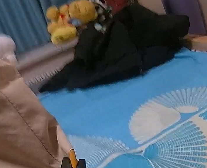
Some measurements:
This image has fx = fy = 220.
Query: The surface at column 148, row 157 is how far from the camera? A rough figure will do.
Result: The surface at column 148, row 157 lies at roughly 407 mm from the camera.
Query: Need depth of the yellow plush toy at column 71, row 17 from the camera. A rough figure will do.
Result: The camera is separated from the yellow plush toy at column 71, row 17 by 1413 mm.
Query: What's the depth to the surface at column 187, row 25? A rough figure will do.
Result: Relative to the camera, the surface at column 187, row 25 sits at a depth of 882 mm.
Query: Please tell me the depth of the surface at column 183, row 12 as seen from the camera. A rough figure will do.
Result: In camera coordinates, the surface at column 183, row 12 has a depth of 1194 mm.
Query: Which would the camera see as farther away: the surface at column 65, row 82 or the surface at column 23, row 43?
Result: From the camera's viewpoint, the farther of the surface at column 65, row 82 and the surface at column 23, row 43 is the surface at column 23, row 43.
